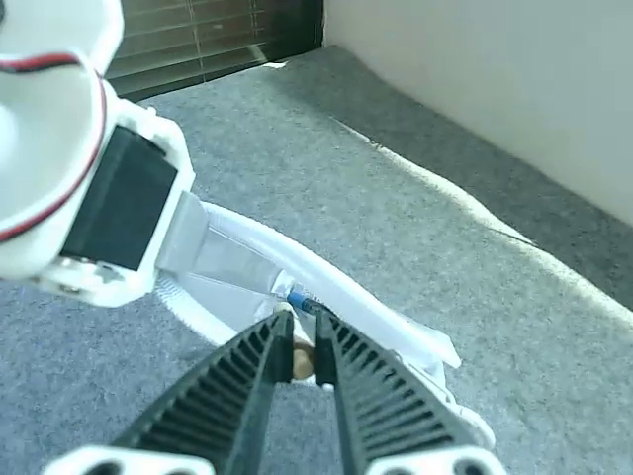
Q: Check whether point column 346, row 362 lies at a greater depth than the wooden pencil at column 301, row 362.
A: no
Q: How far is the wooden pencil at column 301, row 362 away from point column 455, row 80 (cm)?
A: 47 centimeters or so.
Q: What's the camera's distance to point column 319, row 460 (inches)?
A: 11 inches.
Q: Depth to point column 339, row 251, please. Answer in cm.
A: 39 centimeters or so.
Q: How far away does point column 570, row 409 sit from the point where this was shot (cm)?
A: It's about 30 centimeters away.
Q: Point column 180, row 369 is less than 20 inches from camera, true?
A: yes
